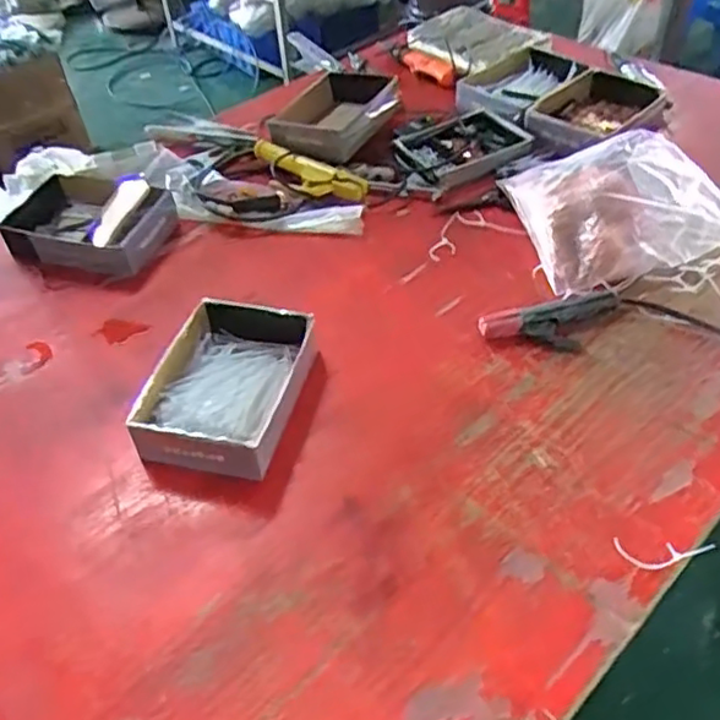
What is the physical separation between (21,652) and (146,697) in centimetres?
14.8

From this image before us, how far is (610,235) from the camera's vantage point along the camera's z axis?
3.733 feet

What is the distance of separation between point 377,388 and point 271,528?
0.259m

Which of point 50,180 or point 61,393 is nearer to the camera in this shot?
point 61,393

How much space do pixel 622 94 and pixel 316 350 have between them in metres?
0.970

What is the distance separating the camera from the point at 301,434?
3.124ft

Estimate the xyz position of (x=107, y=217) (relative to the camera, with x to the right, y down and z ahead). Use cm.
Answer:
(-44.3, -25.0, 128.1)

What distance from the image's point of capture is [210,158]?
1408mm

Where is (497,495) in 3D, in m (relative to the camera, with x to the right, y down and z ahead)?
(0.164, 0.161, 0.872)

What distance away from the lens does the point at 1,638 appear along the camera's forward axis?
0.769 meters

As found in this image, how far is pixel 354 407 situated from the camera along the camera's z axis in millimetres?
1000

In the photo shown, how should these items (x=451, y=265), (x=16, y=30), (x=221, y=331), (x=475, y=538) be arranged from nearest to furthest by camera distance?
(x=475, y=538)
(x=221, y=331)
(x=451, y=265)
(x=16, y=30)

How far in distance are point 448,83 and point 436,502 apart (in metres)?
1.135

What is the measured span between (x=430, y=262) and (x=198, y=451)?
0.516 m

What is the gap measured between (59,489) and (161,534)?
0.160 meters

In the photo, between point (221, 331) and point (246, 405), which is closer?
point (246, 405)

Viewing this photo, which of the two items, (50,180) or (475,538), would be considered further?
(50,180)

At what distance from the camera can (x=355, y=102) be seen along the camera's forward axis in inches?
60.19

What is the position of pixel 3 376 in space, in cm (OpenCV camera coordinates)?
(-51.5, 2.4, 105.4)

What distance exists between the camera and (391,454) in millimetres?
935

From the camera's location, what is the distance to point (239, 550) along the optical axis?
84.2 cm

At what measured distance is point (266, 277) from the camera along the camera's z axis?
3.869 feet

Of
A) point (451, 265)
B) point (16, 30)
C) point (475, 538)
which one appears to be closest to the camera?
point (475, 538)
